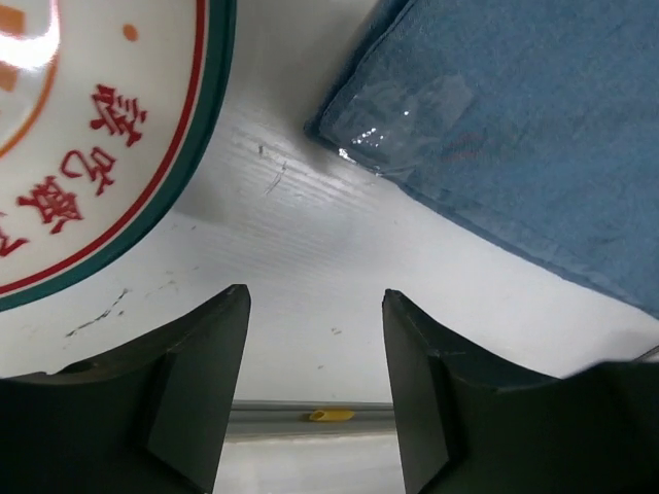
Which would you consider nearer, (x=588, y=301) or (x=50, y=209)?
(x=50, y=209)

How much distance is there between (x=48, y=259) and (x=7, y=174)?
27mm

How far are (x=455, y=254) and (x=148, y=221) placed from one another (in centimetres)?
15.7

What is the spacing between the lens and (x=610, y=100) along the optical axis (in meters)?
0.159

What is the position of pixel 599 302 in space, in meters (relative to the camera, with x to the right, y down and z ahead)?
(0.217, 0.041, 0.322)

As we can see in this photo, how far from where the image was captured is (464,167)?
0.165 meters

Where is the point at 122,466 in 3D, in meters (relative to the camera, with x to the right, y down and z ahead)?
(-0.035, 0.036, 0.067)

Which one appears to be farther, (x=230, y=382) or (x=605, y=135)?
(x=605, y=135)

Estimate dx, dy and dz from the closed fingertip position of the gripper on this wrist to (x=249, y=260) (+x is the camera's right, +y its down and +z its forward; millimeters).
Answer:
(-29, -12, 27)

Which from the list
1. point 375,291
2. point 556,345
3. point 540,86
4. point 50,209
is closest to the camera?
point 50,209

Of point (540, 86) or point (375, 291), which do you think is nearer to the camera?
point (540, 86)

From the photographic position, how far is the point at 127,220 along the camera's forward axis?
120 millimetres

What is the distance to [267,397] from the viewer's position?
0.906ft

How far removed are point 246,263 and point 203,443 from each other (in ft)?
0.289

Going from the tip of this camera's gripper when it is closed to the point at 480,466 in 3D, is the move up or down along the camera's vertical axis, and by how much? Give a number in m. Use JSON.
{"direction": "down", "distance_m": 0.016}

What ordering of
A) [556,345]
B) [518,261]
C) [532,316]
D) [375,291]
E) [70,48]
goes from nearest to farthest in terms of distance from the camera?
[70,48] < [375,291] < [518,261] < [532,316] < [556,345]

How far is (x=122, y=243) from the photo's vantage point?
0.123 meters

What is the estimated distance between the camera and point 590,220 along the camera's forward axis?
0.714 feet

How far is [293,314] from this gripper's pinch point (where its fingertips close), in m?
0.069

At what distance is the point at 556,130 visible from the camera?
16.2 centimetres

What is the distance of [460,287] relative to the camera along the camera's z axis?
0.245m

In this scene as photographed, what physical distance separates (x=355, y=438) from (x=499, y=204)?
0.900 ft

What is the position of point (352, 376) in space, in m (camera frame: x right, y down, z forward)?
(0.016, 0.090, 0.289)

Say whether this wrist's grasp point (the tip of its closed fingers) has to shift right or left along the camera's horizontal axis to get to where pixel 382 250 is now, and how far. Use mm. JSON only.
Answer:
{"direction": "right", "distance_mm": 32}

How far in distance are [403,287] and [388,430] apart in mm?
224

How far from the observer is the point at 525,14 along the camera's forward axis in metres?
0.124

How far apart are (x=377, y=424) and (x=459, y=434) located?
345mm
